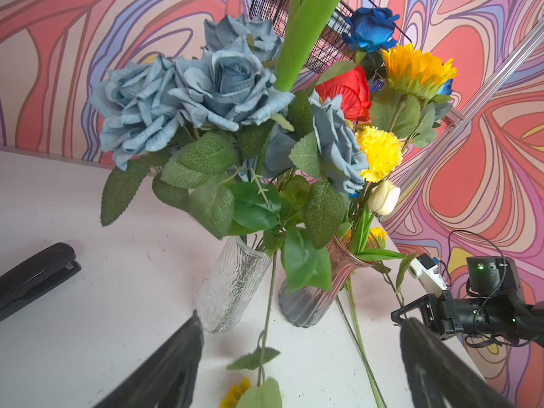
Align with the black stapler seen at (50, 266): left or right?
left
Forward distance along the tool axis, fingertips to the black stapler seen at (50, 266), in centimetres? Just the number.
16.8
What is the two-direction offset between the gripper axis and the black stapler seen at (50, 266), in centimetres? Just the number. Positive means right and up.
-32.8, -12.0
